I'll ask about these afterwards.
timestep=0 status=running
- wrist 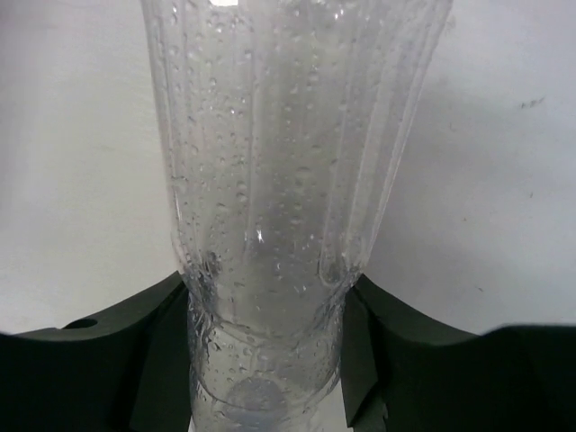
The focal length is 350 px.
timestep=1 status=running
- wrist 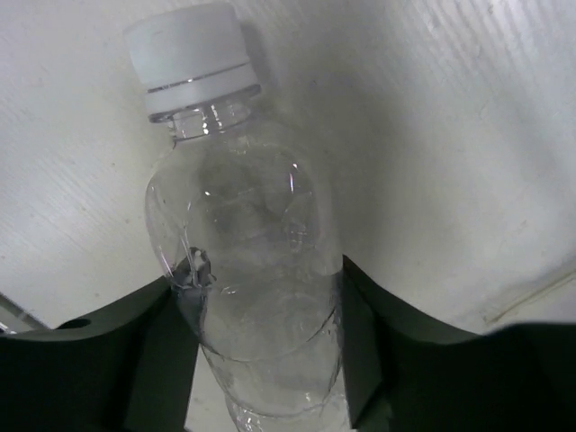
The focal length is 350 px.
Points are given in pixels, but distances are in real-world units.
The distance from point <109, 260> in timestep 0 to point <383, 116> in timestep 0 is 0.17 m.
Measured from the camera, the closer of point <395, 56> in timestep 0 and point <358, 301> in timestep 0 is point <358, 301> in timestep 0.
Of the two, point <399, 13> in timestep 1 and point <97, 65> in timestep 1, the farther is point <97, 65> in timestep 1.
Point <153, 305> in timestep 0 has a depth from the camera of 0.09 m.
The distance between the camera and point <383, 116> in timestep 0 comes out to 0.15 m.
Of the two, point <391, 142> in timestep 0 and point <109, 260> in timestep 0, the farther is point <109, 260> in timestep 0.
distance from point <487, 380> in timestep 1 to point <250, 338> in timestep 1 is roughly 0.09 m
